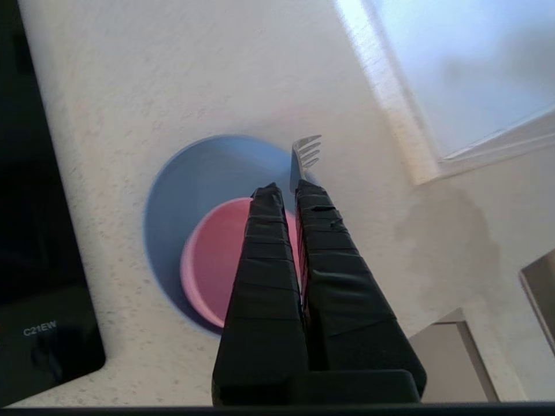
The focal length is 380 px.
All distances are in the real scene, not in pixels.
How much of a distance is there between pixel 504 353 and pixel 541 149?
0.423 m

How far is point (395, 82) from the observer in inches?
19.87

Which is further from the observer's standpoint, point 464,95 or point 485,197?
point 485,197

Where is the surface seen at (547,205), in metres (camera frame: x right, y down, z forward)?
(0.465, -0.003, 0.678)

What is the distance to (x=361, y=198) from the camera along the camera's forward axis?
1.506 ft

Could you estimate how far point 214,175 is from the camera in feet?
1.191

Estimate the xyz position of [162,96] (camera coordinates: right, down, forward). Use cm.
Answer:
(-11.7, -11.3, 37.3)

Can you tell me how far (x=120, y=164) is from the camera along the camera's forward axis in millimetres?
332

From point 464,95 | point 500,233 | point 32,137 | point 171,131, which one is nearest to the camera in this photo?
point 32,137

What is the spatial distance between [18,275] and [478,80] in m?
0.481

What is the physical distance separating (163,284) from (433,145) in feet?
1.233

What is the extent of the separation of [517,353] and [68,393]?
538 mm

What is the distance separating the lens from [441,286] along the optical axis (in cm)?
48.2

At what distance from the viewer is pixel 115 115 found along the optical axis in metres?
0.343

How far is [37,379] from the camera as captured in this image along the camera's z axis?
9.81 inches

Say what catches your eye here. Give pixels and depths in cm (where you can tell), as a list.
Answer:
- silver fork [304, 156]
- pink bowl [215, 260]: 29.4 cm
- blue plate [189, 190]: 34.4 cm

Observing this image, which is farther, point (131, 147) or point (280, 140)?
point (280, 140)

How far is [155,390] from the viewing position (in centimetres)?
28.7
